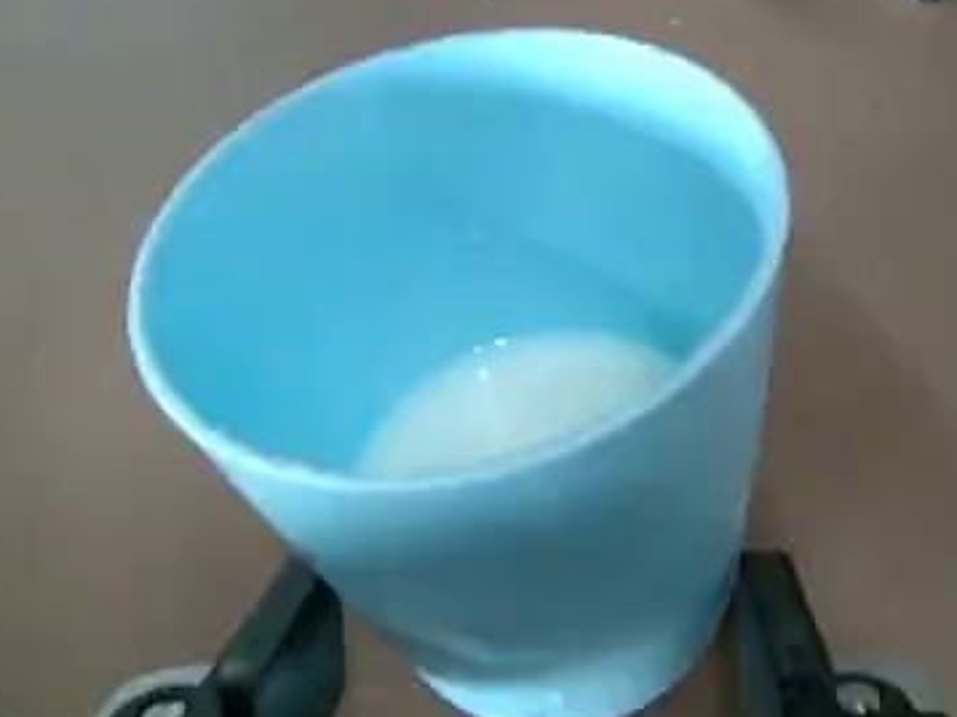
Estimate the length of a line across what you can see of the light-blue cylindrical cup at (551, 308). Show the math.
True size ≈ 7.4 cm
Opposite edges: (305, 555), (749, 111)
Apparent size = √((749 − 305)² + (555 − 111)²) = 628 px
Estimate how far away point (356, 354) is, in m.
0.16
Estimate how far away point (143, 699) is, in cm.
10.6
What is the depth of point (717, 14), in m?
0.30
